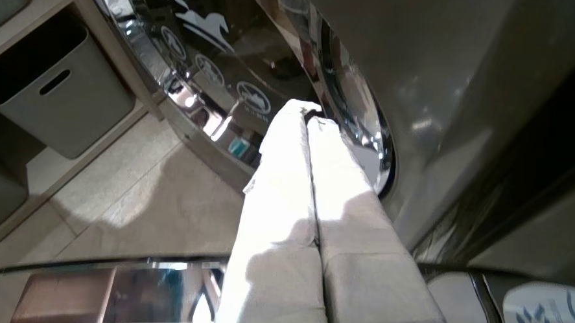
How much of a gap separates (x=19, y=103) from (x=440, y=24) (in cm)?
122.4

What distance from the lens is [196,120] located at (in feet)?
2.909

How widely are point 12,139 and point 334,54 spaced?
4.908ft

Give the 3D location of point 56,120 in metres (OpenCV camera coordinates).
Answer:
(-0.722, -0.129, 1.287)

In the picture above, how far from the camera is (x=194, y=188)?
134.1 centimetres

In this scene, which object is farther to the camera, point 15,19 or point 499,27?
point 15,19

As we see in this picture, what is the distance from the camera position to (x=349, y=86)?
0.434 metres

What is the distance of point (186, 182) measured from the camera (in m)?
1.357

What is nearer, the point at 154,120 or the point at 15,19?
the point at 15,19

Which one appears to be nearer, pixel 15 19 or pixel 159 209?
pixel 15 19

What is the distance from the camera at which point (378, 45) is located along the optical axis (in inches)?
13.71

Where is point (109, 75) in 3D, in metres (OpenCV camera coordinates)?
(-0.585, -0.283, 1.359)

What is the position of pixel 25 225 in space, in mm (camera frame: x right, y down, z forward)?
(-864, 211, 1361)

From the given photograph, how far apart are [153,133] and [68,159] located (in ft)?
0.986

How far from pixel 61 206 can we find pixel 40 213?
72 millimetres

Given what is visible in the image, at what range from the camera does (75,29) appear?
130.6cm

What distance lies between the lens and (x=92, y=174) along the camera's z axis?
4.692 ft

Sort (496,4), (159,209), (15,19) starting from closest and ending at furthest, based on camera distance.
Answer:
(496,4) < (15,19) < (159,209)

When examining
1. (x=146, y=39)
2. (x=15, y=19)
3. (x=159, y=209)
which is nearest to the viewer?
(x=146, y=39)

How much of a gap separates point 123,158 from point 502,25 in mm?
1384

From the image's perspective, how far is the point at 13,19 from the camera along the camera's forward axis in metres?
1.089

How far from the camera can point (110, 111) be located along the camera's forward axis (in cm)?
144.3

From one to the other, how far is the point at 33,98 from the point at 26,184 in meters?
0.363
